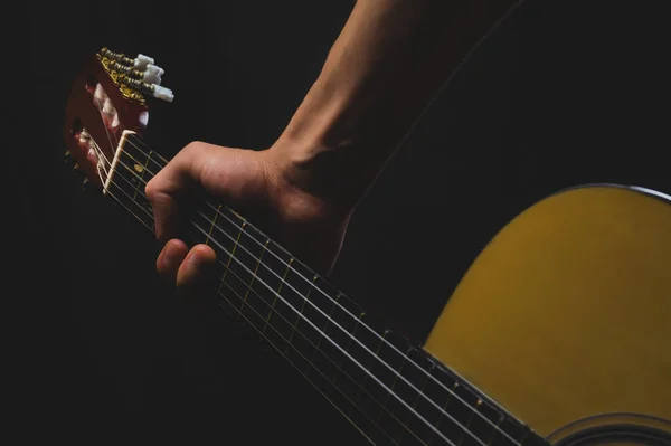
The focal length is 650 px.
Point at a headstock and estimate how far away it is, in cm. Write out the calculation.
Pixel: (109, 108)
Opposite edges: (76, 168), (140, 54)
Apparent size = √((140 − 76)² + (168 − 54)²) = 131 px
Actual size ≈ 9.5 cm
Distance from the camera = focal length × actual size ÷ apparent size = 650 × 9.5 ÷ 131 = 47.1 cm
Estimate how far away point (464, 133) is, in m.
0.547
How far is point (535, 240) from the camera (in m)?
0.373
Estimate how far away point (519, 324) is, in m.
0.366
